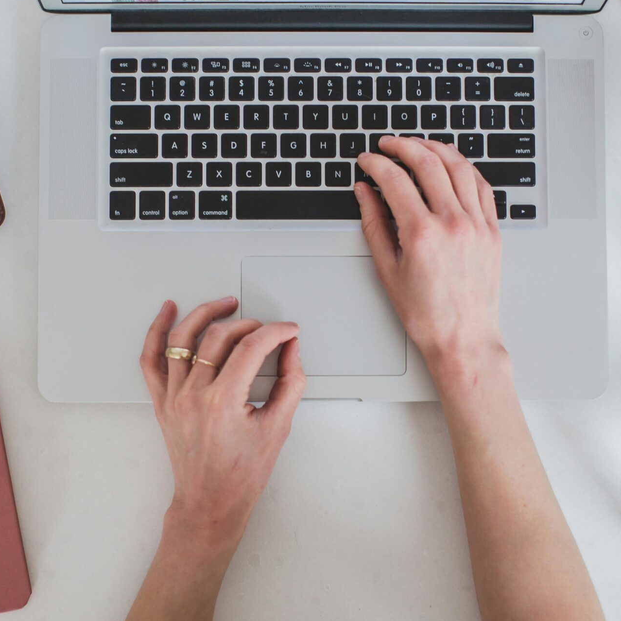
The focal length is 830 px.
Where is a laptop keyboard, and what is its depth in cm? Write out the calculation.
Position in the image: (303, 129)
Endpoints: (101, 145), (538, 111)
Apparent size = √((538 − 101)² + (145 − 111)²) = 438 px
Physical size ≈ 27.7 cm
Depth = focal length × physical size / apparent size = 830 × 27.7 / 438 = 52.5 cm
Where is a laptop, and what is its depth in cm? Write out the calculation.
Position in the image: (292, 97)
Endpoints: (43, 147), (600, 82)
Apparent size = √((600 − 43)² + (147 − 82)²) = 561 px
Physical size ≈ 35.5 cm
Depth = focal length × physical size / apparent size = 830 × 35.5 / 561 = 52.5 cm
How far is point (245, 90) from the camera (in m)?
0.527
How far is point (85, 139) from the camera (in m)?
0.528
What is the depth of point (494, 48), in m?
0.532
